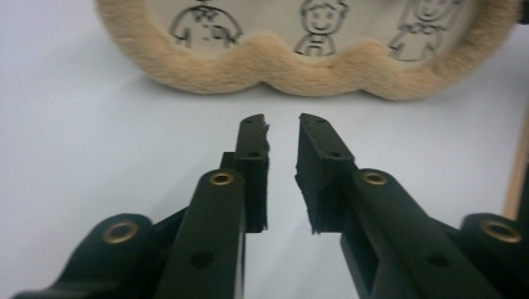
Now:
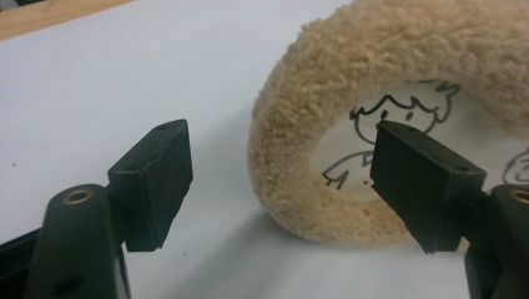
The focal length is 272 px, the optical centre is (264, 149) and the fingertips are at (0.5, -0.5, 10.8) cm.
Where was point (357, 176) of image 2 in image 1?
[199, 34]
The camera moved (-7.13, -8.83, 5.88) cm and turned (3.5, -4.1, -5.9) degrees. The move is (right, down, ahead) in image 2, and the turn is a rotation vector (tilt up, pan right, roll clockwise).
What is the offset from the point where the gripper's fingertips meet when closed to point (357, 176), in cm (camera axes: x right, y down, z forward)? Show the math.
Same point in image 1: (199, 34)
Lens distortion: small
Without the rotation = (199, 34) rotated by (-3.5, 4.1, 5.9) degrees = (231, 50)
Shift in x = 231 − 357 = -126 px
Pixels from centre = 231 − 264 = -33 px
Depth = (focal length × move right − pixels from centre × move ahead) / shift = (272 × (-7.13) − (-33) × 5.88) / (-126) = (-1939.36 − (-194.04)) / (-126) = -1745.32 / (-126) = 13.9 cm
Right of the camera = (x − centre x) × depth / focal length = (357 − 264) × 13.9 / 272 = 4.8 cm
Down from the camera = (y − centre y) × depth / focal length = (176 − 149) × 13.9 / 272 = 1.4 cm
Offset = (right, down, depth) − fingertips = (4.8, 1.4, 13.9) − (0.5, -0.5, 10.8) = (4.3, 1.9, 3.1) cm
Would the fingertips close on that exact spot? no
